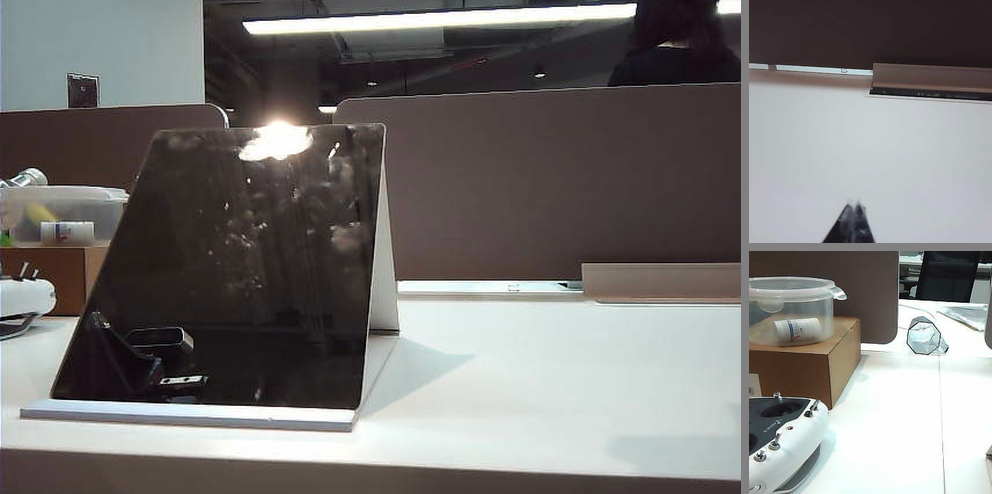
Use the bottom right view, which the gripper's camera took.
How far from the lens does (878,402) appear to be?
1.733 ft

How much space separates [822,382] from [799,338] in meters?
0.073

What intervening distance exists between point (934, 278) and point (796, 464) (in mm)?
2110

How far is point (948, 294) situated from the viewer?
2277mm

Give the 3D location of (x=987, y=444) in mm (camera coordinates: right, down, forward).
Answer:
(152, 95, 413)

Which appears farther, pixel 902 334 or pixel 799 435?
pixel 902 334

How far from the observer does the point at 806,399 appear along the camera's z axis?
0.420m

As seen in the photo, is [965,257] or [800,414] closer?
[800,414]

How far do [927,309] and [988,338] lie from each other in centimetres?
46.2

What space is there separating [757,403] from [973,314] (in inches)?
31.89

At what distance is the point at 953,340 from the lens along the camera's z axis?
2.730 ft

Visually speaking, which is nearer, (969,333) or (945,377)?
(945,377)

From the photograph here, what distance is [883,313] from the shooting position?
2.283ft

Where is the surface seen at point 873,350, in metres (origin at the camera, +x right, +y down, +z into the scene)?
(0.007, -0.049, 0.758)

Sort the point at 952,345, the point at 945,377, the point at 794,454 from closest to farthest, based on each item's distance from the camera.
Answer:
the point at 794,454
the point at 945,377
the point at 952,345

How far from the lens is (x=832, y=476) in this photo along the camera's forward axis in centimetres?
36.8

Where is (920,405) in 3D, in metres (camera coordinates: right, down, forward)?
(0.079, 0.052, 0.515)

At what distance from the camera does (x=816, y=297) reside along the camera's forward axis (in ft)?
1.654

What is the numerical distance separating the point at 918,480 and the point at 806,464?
0.124 m

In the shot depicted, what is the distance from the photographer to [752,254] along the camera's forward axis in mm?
669

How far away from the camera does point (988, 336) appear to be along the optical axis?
70.7 centimetres

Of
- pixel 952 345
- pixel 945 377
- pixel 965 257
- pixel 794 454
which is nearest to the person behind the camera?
pixel 794 454

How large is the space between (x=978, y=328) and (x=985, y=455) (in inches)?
23.85
